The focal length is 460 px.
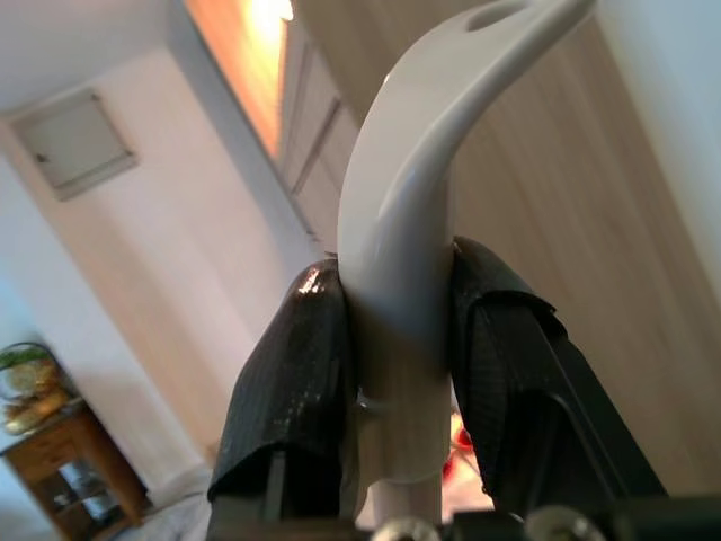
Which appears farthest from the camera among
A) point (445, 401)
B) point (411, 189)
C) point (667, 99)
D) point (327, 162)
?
point (327, 162)

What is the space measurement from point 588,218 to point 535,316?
792 mm

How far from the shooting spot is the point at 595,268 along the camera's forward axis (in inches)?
30.38

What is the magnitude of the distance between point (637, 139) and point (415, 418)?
0.870 metres

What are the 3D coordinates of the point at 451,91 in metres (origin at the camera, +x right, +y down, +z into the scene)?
(0.013, -0.024, 0.063)

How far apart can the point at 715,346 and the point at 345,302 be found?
1004mm

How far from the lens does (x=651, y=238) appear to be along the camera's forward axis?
787mm

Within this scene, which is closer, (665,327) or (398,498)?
(398,498)

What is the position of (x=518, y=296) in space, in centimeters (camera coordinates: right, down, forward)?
(2.4, 0.5, 6.9)

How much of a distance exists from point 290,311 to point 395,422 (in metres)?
0.035

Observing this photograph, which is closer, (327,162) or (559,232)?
(559,232)

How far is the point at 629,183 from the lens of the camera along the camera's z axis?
77.6 centimetres

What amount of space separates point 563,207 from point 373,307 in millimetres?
769

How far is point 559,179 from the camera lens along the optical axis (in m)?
0.756

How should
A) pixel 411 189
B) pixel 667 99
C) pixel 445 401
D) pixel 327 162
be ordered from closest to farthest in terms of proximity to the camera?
pixel 411 189, pixel 445 401, pixel 667 99, pixel 327 162

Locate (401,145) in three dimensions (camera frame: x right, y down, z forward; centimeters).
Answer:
(0.6, -1.8, 6.7)

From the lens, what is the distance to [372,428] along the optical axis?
0.090 metres

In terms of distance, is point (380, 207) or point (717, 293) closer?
point (380, 207)

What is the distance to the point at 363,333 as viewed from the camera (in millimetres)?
79

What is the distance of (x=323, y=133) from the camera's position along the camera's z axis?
0.933 metres

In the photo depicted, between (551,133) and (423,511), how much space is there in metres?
0.769

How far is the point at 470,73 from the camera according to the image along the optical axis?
0.204 feet

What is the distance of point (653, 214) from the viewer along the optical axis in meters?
0.785
